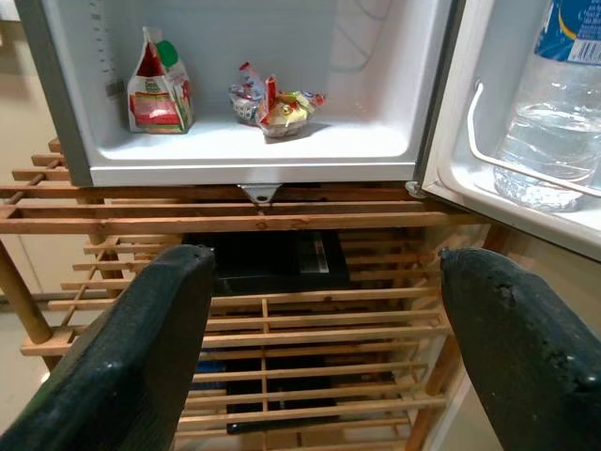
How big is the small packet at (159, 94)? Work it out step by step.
Actual size ~ 12.1 cm
Edges: (157, 29), (161, 133)
Apparent size = sqrt((161 - 157)**2 + (133 - 29)**2) = 104 px
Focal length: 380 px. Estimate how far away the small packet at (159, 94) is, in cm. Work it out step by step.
Depth = focal length * actual size / apparent size = 380 * 12.1 / 104 = 44.2 cm
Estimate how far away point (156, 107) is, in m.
0.465
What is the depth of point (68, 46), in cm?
36.8
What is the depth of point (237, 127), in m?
0.506
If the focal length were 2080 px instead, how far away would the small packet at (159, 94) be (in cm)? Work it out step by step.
Depth = focal length * actual size / apparent size = 2080 * 12.1 / 104 = 242.0 cm
